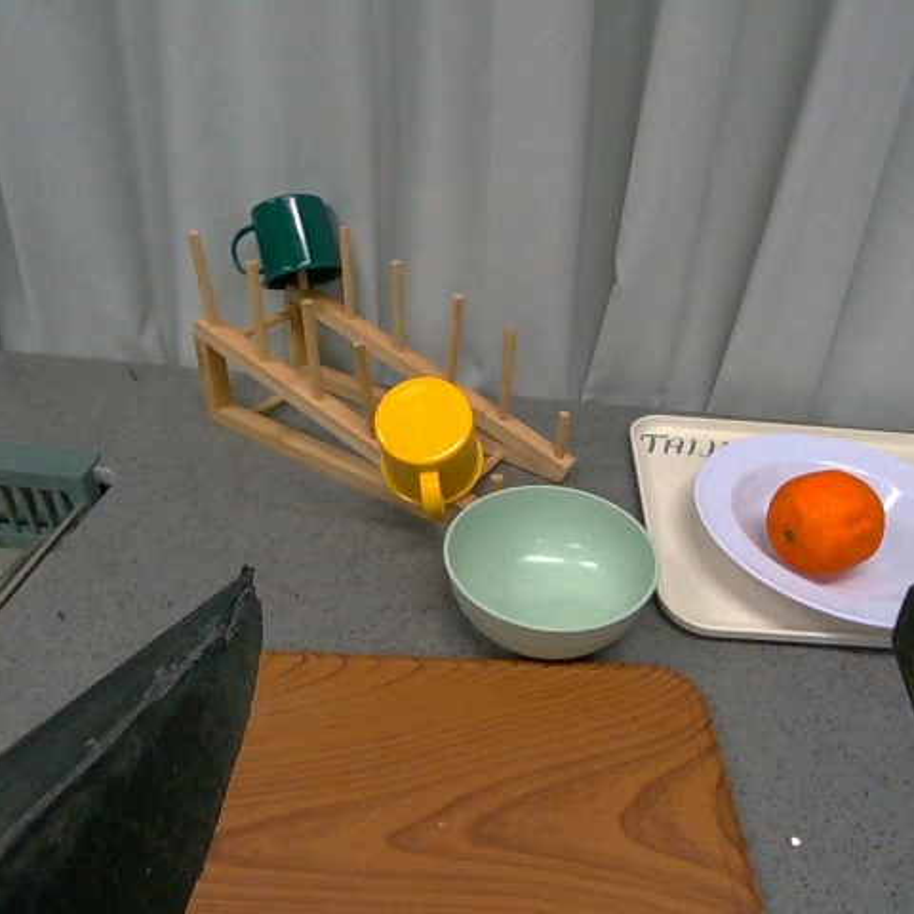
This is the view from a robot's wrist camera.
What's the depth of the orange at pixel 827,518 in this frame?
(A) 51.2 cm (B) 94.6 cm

(A) 51.2 cm

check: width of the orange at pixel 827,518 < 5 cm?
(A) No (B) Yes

(A) No

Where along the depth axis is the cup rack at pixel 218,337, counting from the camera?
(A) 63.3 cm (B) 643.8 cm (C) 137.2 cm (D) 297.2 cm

(A) 63.3 cm

